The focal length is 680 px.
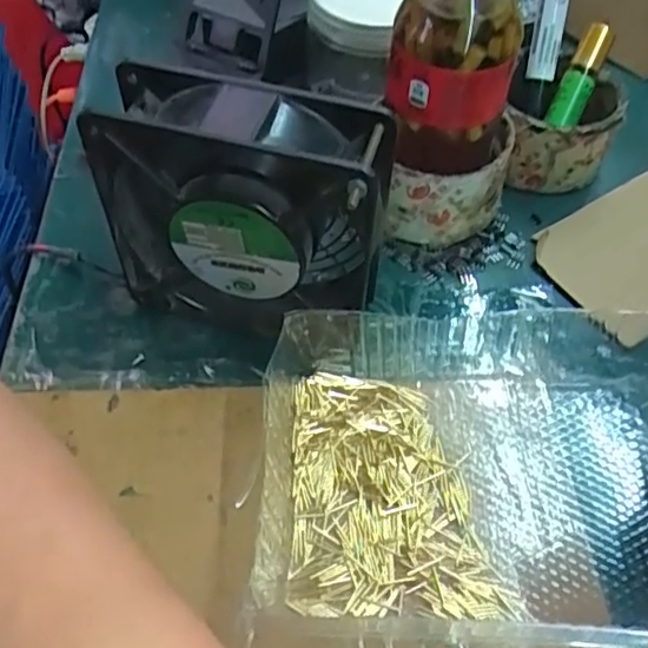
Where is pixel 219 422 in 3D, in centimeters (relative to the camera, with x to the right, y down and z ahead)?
(-4.8, 4.5, 31.2)

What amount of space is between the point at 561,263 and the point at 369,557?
197 mm

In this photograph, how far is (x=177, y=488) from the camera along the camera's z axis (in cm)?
29.2

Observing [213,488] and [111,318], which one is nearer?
[213,488]

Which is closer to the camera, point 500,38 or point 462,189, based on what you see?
point 500,38

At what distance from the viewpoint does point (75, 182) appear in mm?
406

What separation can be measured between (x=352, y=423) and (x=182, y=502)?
8.1 cm

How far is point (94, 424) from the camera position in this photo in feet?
1.02

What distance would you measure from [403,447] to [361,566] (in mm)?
55

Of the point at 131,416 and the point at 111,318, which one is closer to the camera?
the point at 131,416

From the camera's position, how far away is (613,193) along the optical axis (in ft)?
1.32

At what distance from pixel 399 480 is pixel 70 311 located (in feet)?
0.61

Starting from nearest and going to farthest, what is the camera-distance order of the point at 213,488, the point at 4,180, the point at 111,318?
the point at 213,488
the point at 111,318
the point at 4,180

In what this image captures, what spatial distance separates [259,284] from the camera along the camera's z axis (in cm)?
30.7

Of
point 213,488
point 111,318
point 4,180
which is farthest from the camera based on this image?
point 4,180

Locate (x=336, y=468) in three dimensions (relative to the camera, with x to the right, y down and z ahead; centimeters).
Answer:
(0.5, 6.3, 29.4)

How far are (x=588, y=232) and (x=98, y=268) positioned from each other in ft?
0.89

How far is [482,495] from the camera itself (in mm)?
287

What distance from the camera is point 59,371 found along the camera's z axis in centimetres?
33.2

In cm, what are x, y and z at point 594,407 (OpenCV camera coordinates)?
(12.4, 3.8, 31.0)

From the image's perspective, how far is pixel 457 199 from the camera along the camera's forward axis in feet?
1.16

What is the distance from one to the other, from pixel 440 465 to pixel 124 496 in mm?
137

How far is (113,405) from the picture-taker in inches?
12.38
